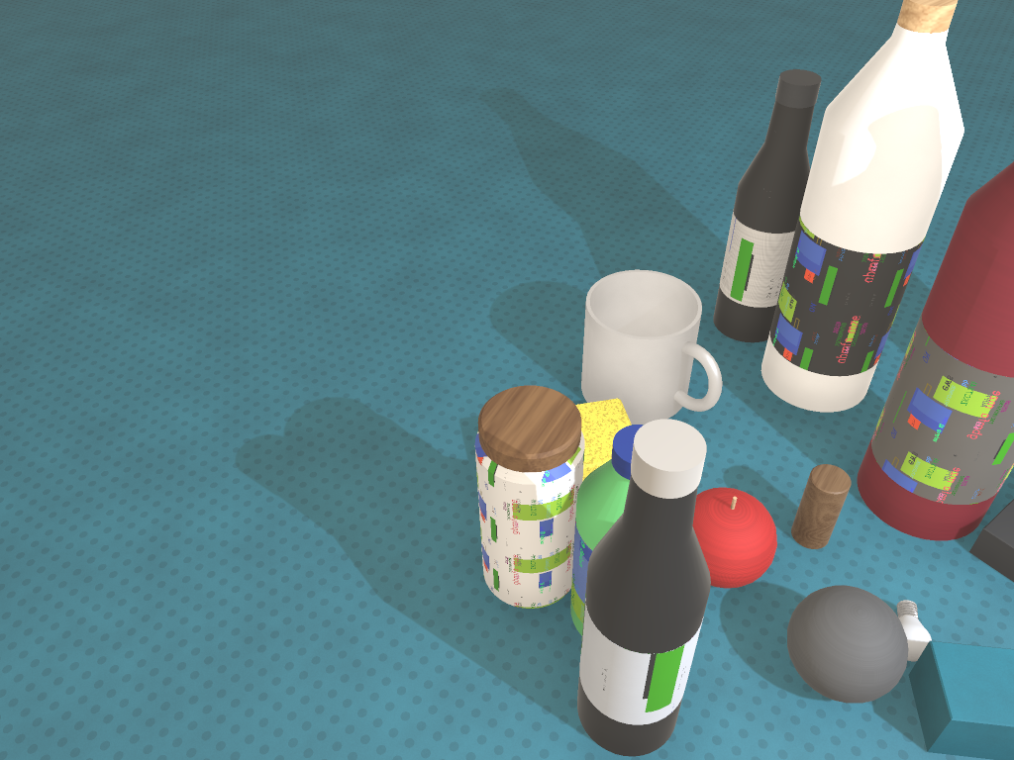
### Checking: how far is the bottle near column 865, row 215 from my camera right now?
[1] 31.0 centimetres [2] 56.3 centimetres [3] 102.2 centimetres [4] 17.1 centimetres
[2]

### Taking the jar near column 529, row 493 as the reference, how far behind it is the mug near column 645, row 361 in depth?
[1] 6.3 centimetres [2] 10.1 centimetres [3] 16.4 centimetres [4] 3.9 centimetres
[3]

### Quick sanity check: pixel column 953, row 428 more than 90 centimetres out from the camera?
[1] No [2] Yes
[1]

